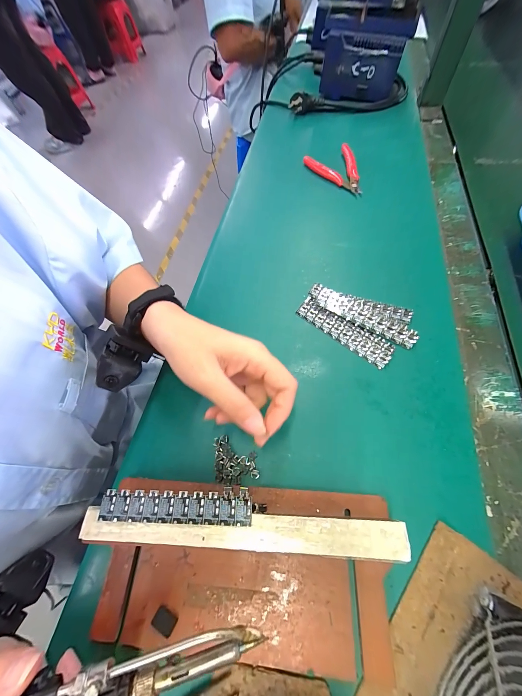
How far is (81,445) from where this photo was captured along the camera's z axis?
22.6cm

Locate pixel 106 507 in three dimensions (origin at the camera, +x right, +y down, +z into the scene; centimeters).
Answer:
(-11.1, 11.5, 18.5)

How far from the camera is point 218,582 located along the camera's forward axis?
18.6 cm

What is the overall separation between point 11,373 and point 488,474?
368mm

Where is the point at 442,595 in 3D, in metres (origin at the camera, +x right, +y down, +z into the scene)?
(0.123, 0.169, 0.175)

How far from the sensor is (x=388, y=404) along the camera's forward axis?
239mm

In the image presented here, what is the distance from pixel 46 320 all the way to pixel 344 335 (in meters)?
0.27

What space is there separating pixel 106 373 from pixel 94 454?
0.10 m

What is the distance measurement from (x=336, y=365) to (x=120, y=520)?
0.725 feet

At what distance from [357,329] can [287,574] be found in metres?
0.22

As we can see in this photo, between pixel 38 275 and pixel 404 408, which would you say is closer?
pixel 38 275

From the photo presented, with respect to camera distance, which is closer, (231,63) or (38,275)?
(38,275)

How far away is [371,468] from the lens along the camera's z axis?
0.22 meters

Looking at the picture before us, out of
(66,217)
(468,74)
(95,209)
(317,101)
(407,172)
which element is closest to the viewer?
(66,217)

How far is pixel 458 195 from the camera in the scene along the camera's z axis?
1.222 ft

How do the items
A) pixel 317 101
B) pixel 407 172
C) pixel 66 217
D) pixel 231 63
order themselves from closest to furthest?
pixel 66 217 → pixel 407 172 → pixel 317 101 → pixel 231 63

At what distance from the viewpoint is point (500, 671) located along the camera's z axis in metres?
0.13

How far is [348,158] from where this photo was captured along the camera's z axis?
40.7cm

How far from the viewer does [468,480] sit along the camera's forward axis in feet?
0.69

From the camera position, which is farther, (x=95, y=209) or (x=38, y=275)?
(x=95, y=209)

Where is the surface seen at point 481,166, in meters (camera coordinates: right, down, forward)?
(0.357, -0.292, 0.415)

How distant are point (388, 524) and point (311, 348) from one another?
160mm

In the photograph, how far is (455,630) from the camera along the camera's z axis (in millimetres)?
167
